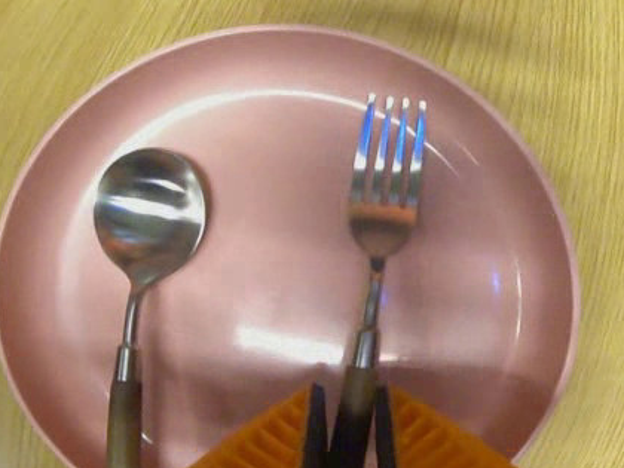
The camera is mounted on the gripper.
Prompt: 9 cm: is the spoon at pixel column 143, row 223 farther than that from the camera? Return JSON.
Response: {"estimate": true}

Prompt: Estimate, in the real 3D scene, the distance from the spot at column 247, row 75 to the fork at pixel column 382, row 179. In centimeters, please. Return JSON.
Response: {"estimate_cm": 6.9}

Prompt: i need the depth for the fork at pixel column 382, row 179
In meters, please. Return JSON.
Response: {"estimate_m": 0.168}

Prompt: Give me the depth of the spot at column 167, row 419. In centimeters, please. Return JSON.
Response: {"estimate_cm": 16.9}

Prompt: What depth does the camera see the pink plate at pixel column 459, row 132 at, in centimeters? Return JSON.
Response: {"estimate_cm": 16.6}

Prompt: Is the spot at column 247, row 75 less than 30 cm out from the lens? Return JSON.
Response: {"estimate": true}

